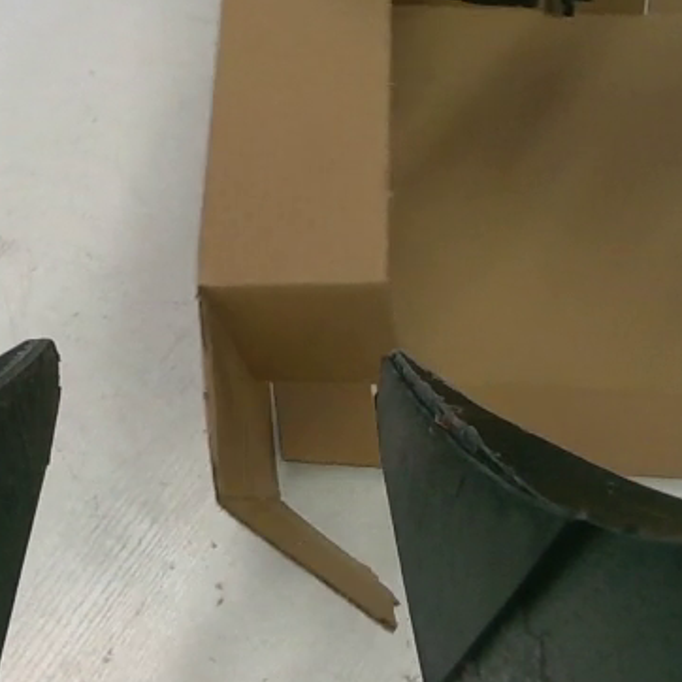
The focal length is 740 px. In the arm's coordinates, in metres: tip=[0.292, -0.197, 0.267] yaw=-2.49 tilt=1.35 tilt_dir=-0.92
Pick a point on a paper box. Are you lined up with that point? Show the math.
Paper box: at (513, 196)
Going straight down, the gripper lands at: (232, 536)
Offset right in the image: about 0.169 m
Offset up in the image: about 0.199 m
Image right, in the arm's axes = (cos(yaw), sin(yaw)) = (cos(-2.49), sin(-2.49)) = (-0.795, -0.606)
Image up, in the arm's axes = (-sin(yaw), cos(yaw)) = (0.606, -0.795)
Move = offset right * image right + offset up * image up = 0.169 * (-0.795, -0.606) + 0.199 * (0.606, -0.795) = (-0.014, -0.261) m
Target = tip + move = (0.292, -0.197) + (-0.014, -0.261) = (0.278, -0.458) m
Distance to move = sqrt((-0.014)^2 + (-0.261)^2) = 0.261 m
Lined up (within 0.02 m)? 0.261 >= 0.02, so no
